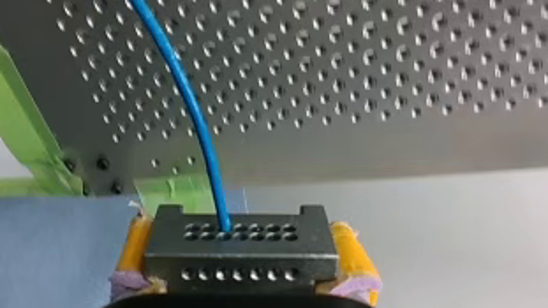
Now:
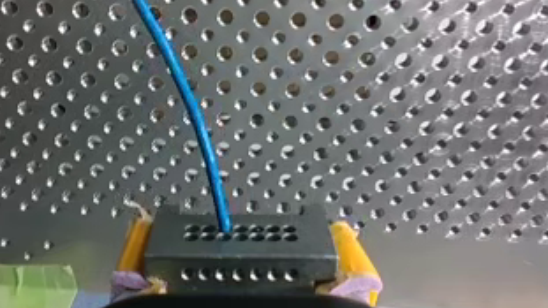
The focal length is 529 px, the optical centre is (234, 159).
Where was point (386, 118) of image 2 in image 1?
[509, 6]
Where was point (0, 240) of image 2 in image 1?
[151, 161]
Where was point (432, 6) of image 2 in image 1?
out of view
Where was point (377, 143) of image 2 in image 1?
[499, 31]
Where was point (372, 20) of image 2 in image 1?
out of view
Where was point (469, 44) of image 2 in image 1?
out of view
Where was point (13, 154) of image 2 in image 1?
[147, 93]
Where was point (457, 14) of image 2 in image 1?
out of view
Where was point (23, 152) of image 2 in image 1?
[156, 90]
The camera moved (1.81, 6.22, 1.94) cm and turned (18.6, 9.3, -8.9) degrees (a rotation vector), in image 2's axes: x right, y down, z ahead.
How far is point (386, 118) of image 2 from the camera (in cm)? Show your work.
In image 1: (509, 6)
Lens distortion: small
Without the rotation = (509, 6) rotated by (-18.6, -9.3, 8.9) degrees = (407, 219)
Shift in y = 219 - 118 = 101 px
Pixels from centre = 219 - 159 = 60 px
Depth = (focal length × move down - pixels from centre × move ahead) / shift = (529 × 6.22 - 60 × 1.94) / 101 = (3290.38 - 116.4) / 101 = 3173.98 / 101 = 31.4 cm
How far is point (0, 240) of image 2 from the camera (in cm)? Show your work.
In image 1: (151, 161)
Lens distortion: small
Without the rotation = (151, 161) rotated by (-18.6, -9.3, 8.9) degrees = (39, 321)
Shift in y = 321 - 240 = 81 px
Pixels from centre = 321 - 159 = 162 px
Depth = (focal length × move down - pixels from centre × move ahead) / shift = (529 × 6.22 - 162 × 1.94) / 81 = (3290.38 - 314.28) / 81 = 2976.1 / 81 = 36.7 cm
